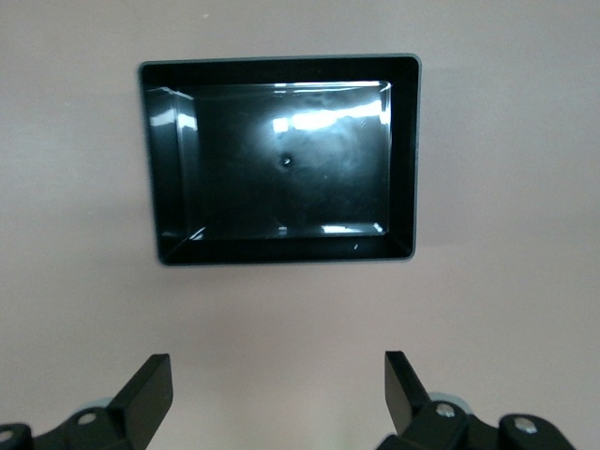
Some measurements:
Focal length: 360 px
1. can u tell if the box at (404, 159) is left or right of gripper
right
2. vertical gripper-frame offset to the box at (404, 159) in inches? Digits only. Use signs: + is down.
-4.3
